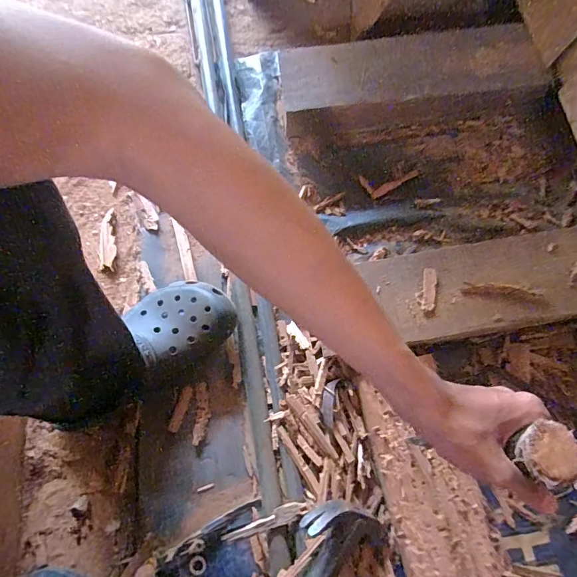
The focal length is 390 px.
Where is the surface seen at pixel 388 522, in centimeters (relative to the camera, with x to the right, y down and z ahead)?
(12.6, 29.4, 49.5)

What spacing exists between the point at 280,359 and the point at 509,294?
12.15 inches

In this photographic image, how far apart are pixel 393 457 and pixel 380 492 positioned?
2.69 inches

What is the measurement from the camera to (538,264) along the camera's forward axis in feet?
1.663

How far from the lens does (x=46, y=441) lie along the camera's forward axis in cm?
53.3

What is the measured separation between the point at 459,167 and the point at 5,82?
0.599 metres

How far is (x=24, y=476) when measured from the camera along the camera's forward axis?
521mm

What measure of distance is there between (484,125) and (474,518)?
0.550m

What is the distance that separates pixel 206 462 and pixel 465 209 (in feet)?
1.697

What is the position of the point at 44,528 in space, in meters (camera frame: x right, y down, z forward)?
(-0.316, 0.311, 0.511)

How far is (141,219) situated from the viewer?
0.633 meters

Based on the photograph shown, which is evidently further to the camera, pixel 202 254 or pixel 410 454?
pixel 202 254

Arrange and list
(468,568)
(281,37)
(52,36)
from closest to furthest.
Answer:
(52,36) → (468,568) → (281,37)

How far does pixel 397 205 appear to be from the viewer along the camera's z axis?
1.974 feet

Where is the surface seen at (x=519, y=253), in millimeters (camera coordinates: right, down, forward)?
(300, -45, 512)

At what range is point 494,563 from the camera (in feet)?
1.461

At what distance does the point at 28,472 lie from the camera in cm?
52.3

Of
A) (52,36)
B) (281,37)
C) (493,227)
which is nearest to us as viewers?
(52,36)

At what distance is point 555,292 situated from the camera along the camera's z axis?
0.499 meters

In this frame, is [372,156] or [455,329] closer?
[455,329]

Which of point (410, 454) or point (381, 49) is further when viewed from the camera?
point (381, 49)

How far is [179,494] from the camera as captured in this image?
0.509 meters

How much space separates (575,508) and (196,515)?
0.482 m
